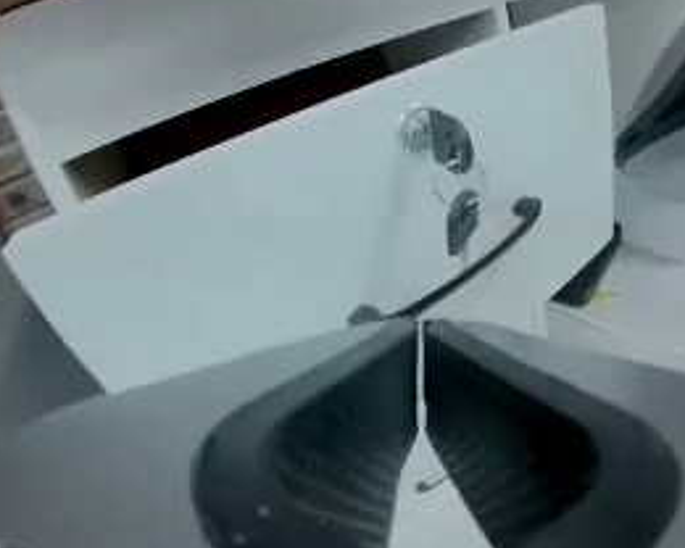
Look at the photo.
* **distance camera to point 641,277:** 0.760 metres
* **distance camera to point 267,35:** 0.185 metres
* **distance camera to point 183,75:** 0.179 metres
